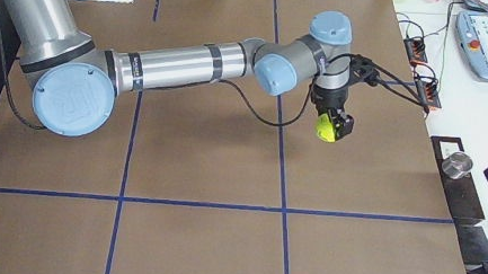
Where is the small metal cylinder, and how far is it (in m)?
(455, 166), 1.080 m
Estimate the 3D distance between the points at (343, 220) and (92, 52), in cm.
72.3
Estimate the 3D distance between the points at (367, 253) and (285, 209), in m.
0.204
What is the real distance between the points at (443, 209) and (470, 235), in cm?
12.1
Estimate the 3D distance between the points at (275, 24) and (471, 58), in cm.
66.0
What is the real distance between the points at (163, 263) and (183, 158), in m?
0.259
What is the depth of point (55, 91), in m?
0.597
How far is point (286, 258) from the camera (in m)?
0.947
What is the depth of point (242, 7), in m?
1.398
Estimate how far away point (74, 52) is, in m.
0.611
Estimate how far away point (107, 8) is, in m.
1.397
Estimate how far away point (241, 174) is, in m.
1.060
